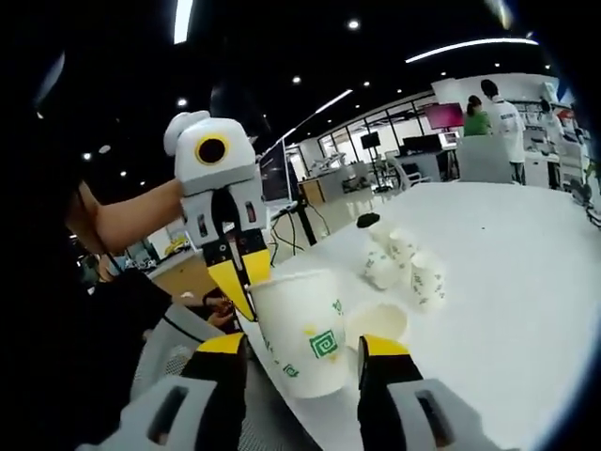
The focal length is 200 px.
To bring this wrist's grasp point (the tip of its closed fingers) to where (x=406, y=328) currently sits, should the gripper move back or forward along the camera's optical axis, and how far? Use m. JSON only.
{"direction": "forward", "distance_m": 0.042}

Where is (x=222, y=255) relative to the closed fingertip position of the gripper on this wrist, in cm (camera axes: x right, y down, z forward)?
(-7.3, -4.4, 1.6)

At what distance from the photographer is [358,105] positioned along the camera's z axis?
13.662 ft

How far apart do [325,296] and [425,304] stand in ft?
0.795

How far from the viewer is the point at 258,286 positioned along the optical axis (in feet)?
0.388

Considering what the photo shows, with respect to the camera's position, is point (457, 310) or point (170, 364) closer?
point (170, 364)

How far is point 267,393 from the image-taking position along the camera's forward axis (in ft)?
0.753

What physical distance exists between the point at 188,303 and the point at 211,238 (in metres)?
0.983

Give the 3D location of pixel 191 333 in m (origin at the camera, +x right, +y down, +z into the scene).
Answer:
(-0.171, 0.143, 0.248)

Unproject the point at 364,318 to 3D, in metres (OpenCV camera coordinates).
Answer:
(0.074, 0.091, 0.211)

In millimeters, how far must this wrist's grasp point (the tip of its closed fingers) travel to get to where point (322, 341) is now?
20

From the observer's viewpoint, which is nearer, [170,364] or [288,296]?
[288,296]

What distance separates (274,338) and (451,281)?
1.140 feet

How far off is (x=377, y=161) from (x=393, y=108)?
164.4 centimetres

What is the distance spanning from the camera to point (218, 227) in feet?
0.545

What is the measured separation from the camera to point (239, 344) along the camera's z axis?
89 mm

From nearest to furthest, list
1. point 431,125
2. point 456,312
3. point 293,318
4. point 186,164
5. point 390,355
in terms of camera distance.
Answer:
point 390,355
point 293,318
point 186,164
point 456,312
point 431,125

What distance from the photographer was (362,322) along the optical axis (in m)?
0.207

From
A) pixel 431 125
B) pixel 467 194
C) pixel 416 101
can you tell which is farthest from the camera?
pixel 416 101

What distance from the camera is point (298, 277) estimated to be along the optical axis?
11.2cm

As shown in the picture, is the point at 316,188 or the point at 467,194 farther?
the point at 316,188

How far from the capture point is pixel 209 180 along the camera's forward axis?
165mm

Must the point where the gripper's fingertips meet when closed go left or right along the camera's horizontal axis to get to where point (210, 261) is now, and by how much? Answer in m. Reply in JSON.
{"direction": "left", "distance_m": 0.081}

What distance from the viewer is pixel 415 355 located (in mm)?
201

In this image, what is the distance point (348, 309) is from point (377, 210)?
1.980 ft

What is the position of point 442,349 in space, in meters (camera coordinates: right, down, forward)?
(0.191, 0.146, 0.186)

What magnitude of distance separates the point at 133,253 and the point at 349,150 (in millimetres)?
7046
